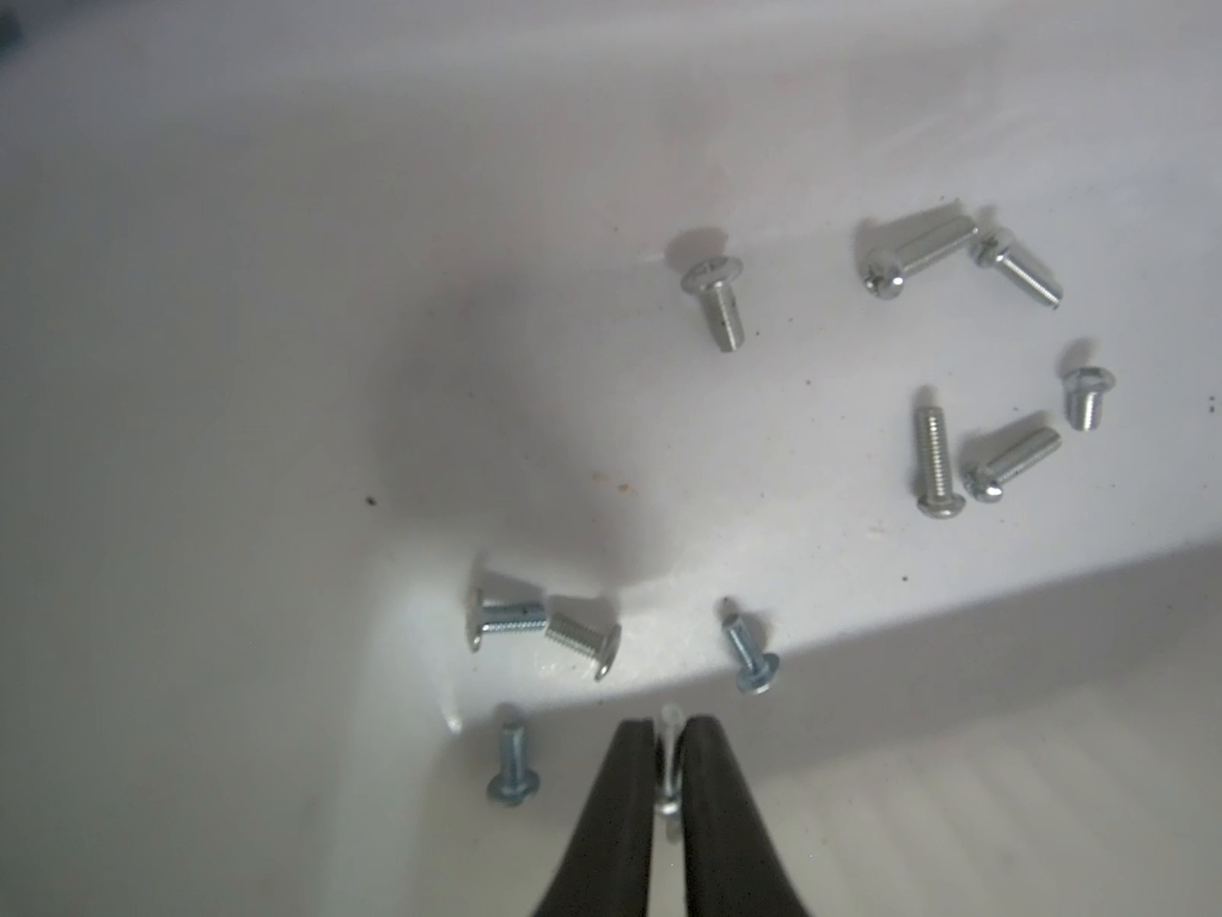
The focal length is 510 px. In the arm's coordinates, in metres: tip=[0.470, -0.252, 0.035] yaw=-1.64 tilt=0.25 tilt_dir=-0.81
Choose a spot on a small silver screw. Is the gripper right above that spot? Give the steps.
Small silver screw: pixel (986, 479)
Where the gripper would land: (665, 673)
Error right in the picture ≈ 0.072 m
Error up in the picture ≈ 0.038 m
Picture right, in the arm's axes = (cos(yaw), sin(yaw)) = (cos(-1.64), sin(-1.64)) = (-0.069, -0.998)
Picture up, in the arm's axes = (-sin(yaw), cos(yaw)) = (0.998, -0.069)
Move = error right × picture right + error up × picture up = 0.072 × (-0.069, -0.998) + 0.038 × (0.998, -0.069) = (0.033, -0.074) m
Goal = tip + move = (0.470, -0.252) + (0.033, -0.074) = (0.503, -0.326) m
Length of the move = √(0.033² + (-0.074)²) = 0.081 m
Lined up (within 0.02 m)? 0.081 ≥ 0.02, so no
